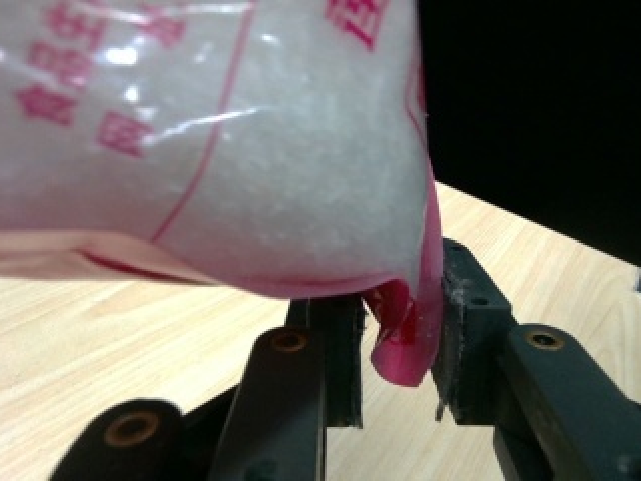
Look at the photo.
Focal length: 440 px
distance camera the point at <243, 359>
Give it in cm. 18 cm.
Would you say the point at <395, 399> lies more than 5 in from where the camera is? Yes.
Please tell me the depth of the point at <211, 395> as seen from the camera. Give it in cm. 16 cm.
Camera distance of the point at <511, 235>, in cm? 29 cm.
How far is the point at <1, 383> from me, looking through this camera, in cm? 16 cm.
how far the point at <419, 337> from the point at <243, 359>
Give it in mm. 108 mm.
